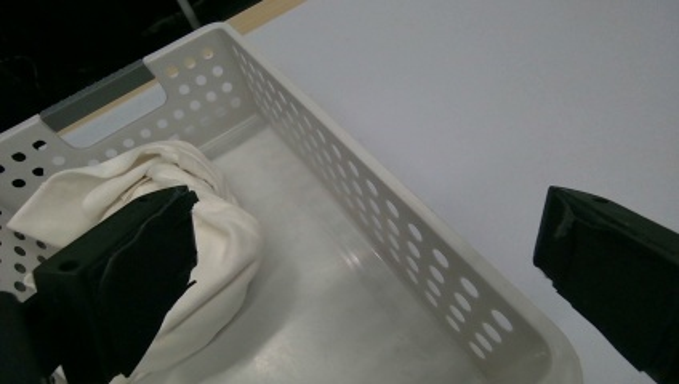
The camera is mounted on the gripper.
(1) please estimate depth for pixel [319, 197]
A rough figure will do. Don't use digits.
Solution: Ten inches
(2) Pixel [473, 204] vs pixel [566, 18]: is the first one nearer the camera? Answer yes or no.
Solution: Yes
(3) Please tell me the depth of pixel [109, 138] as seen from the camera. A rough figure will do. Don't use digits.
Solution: Ten inches
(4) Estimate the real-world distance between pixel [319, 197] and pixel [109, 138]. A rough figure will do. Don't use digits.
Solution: Seven inches
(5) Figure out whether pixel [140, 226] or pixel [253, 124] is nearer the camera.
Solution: Pixel [140, 226]
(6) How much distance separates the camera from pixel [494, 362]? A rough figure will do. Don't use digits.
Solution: Six inches
